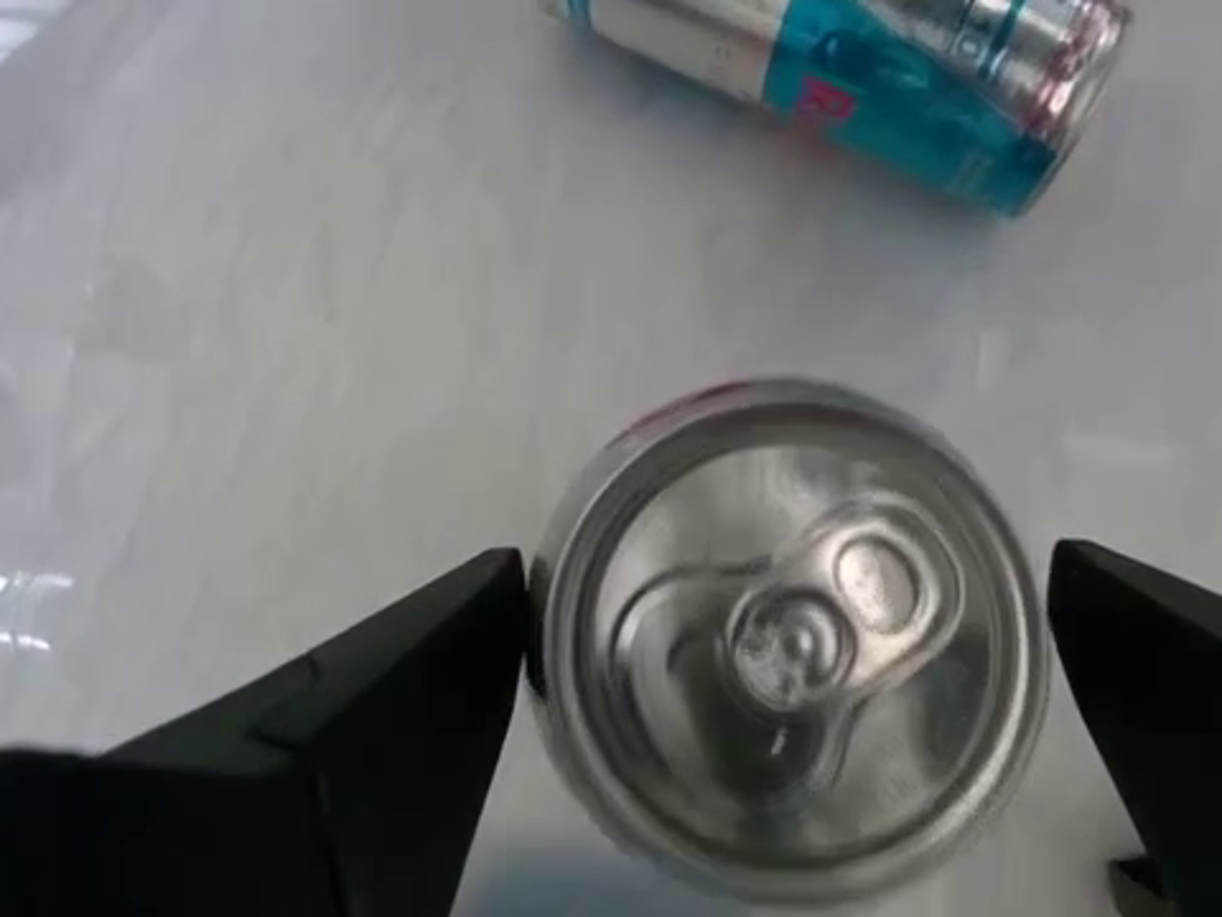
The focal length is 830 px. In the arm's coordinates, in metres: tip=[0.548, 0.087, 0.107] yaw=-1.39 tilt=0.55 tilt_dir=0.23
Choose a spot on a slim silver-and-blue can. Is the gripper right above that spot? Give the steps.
Slim silver-and-blue can: pixel (945, 85)
Where the gripper would land: (785, 598)
Offset right in the image ≈ 0.039 m
Offset up in the image ≈ 0.110 m
Image right, in the arm's axes = (cos(yaw), sin(yaw)) = (cos(-1.39), sin(-1.39)) = (0.180, -0.984)
Image up, in the arm's axes = (-sin(yaw), cos(yaw)) = (0.984, 0.180)
Move = offset right * image right + offset up * image up = 0.039 * (0.180, -0.984) + 0.110 * (0.984, 0.180) = (0.115, -0.019) m
Target = tip + move = (0.548, 0.087) + (0.115, -0.019) = (0.663, 0.068) m
Distance to move = sqrt(0.115^2 + (-0.019)^2) = 0.117 m
Lined up (within 0.02 m)? 0.117 >= 0.02, so no
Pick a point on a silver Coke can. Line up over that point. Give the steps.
Silver Coke can: pixel (787, 661)
Where the gripper would land: (785, 598)
Offset right in the image ≈ -0.001 m
Offset up in the image ≈ -0.007 m
Image right, in the arm's axes = (cos(yaw), sin(yaw)) = (cos(-1.39), sin(-1.39)) = (0.180, -0.984)
Image up, in the arm's axes = (-sin(yaw), cos(yaw)) = (0.984, 0.180)
Move = offset right * image right + offset up * image up = -0.001 * (0.180, -0.984) + (-0.007) * (0.984, 0.180) = (-0.007, 0.000) m
Target = tip + move = (0.548, 0.087) + (-0.007, 0.000) = (0.541, 0.087) m
Distance to move = sqrt((-0.007)^2 + 0.000^2) = 0.007 m
Lined up before the move (within 0.02 m)? 0.007 < 0.02, so yes
